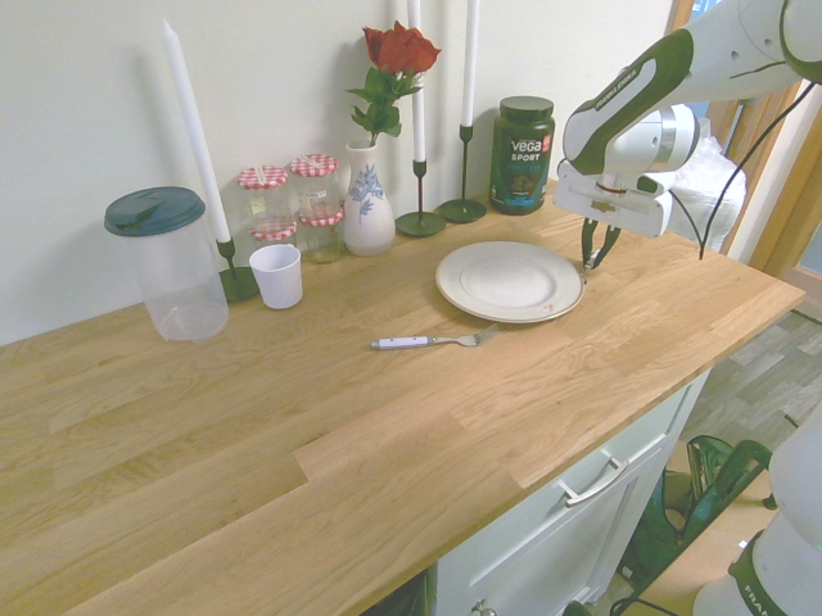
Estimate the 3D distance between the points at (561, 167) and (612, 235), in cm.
14.9
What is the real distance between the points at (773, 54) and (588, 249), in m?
0.49
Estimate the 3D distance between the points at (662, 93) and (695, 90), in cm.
3.2
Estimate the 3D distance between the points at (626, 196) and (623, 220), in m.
0.04
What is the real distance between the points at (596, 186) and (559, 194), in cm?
7.4
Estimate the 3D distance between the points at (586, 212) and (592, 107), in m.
0.27
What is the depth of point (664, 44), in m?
0.52
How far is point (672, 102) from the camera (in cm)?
54.4
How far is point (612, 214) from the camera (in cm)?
85.9
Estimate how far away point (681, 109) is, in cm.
67.5
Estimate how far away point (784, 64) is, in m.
0.45
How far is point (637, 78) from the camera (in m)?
0.56
